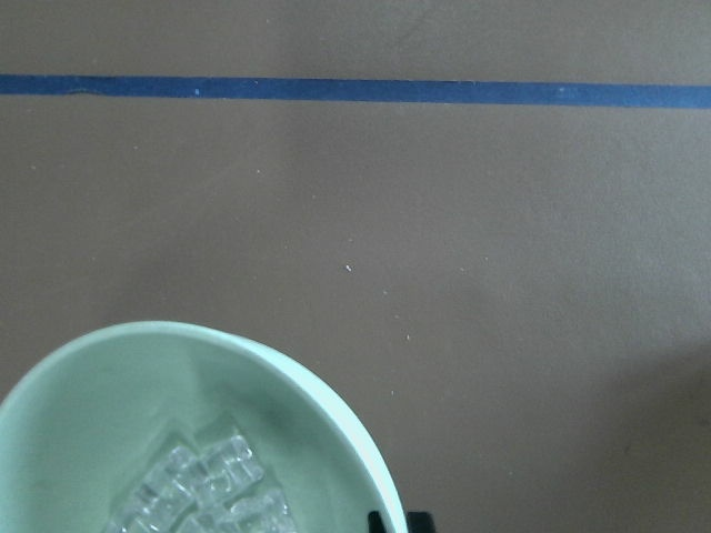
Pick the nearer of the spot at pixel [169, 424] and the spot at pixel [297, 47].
The spot at pixel [169, 424]

